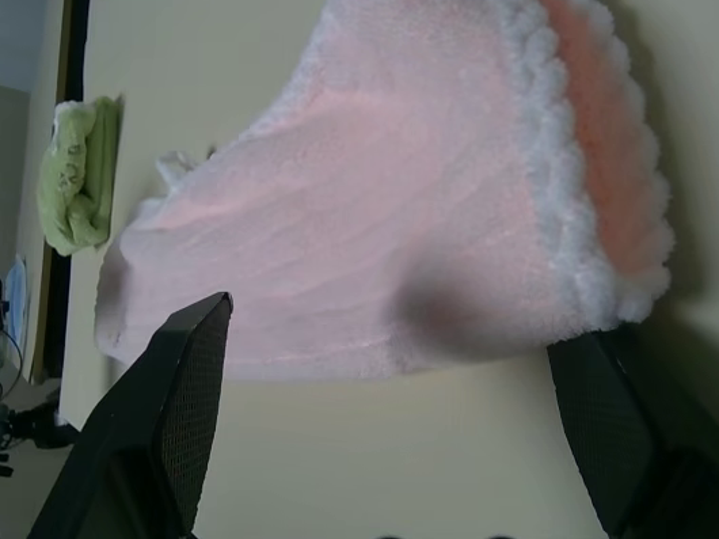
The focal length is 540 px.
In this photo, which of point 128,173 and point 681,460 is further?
point 128,173

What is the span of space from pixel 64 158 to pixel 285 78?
0.440 meters

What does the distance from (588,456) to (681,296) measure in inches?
1.68

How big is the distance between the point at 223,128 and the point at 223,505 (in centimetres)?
22.9

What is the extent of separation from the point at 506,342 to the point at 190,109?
0.331m

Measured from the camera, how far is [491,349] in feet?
0.471

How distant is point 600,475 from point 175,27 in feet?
1.533

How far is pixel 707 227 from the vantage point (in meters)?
0.120

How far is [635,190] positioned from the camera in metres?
0.120

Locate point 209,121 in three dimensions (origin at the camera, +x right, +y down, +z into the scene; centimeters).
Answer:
(-10.0, -9.9, 35.4)

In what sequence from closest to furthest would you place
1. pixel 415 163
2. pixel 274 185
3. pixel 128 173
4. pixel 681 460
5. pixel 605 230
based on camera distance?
1. pixel 681 460
2. pixel 605 230
3. pixel 415 163
4. pixel 274 185
5. pixel 128 173

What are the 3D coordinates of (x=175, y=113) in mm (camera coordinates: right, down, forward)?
(-148, -125, 425)

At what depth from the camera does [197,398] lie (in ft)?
0.334

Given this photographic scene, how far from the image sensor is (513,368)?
0.156 meters

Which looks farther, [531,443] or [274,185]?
[274,185]

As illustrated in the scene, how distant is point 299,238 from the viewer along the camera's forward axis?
22.7cm

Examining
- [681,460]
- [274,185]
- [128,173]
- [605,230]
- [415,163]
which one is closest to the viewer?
[681,460]

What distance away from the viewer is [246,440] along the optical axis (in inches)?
11.47

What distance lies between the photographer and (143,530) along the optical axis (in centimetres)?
8.3

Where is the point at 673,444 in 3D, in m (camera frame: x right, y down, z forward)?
(0.048, 0.027, 0.082)

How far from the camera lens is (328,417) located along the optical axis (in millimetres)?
231

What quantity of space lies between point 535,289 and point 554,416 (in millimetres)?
42
